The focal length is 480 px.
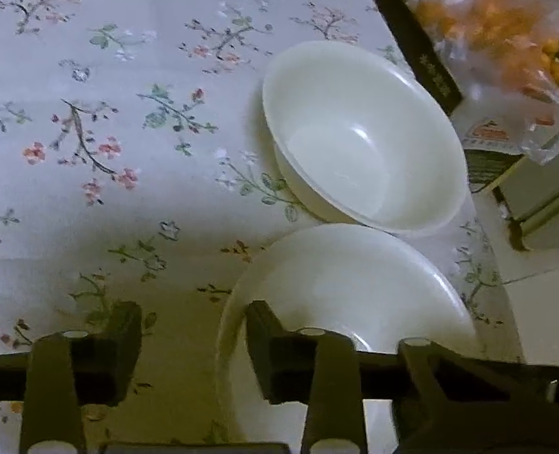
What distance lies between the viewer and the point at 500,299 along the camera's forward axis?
256 mm

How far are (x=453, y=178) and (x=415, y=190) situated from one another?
0.023 meters

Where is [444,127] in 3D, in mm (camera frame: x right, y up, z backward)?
(90, 51, -243)

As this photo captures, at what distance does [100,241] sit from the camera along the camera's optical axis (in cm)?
18.4

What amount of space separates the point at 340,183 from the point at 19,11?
203mm

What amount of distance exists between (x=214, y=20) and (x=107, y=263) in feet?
0.567

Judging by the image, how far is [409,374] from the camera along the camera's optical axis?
0.088m

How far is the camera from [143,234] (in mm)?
193

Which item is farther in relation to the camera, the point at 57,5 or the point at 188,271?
the point at 57,5

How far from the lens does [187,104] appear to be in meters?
0.233

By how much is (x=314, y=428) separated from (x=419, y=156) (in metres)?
0.208

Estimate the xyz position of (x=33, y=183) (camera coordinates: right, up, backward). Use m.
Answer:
(-0.103, 0.018, -0.183)

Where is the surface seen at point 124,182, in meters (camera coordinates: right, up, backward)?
(-0.067, 0.019, -0.201)

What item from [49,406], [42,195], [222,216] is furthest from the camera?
[222,216]

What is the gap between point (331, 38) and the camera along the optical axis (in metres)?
0.308

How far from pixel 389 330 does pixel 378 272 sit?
0.99 inches

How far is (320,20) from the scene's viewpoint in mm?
315

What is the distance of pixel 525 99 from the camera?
458mm

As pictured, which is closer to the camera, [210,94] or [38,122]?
[38,122]

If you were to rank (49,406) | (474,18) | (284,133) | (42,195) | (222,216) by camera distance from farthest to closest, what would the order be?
(474,18) > (284,133) > (222,216) > (42,195) > (49,406)

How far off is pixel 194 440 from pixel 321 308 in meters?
0.072

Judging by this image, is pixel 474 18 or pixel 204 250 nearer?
pixel 204 250

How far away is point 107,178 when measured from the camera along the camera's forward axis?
0.198 metres
